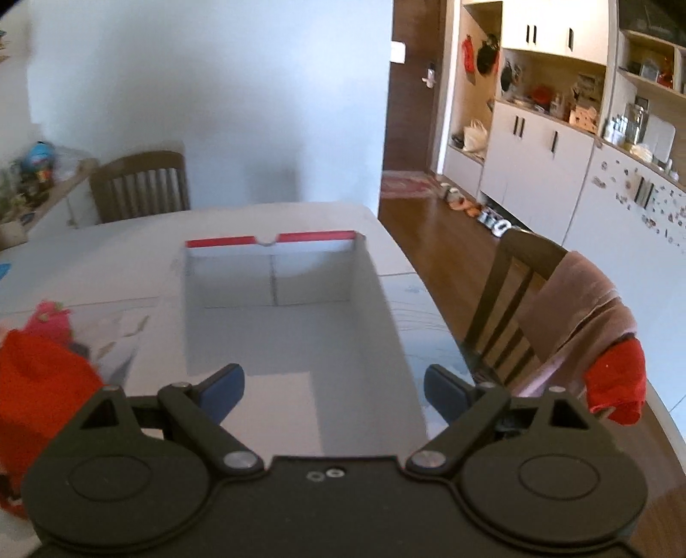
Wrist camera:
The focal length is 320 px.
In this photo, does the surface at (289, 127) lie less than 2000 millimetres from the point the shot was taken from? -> Yes
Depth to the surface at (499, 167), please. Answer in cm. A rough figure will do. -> 204 centimetres
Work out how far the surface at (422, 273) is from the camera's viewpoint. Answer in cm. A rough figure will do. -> 173 centimetres
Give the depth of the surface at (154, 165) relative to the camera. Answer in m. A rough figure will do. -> 1.04 metres
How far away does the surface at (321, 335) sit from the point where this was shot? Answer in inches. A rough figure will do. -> 15 inches
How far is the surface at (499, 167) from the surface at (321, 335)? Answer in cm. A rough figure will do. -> 231 centimetres
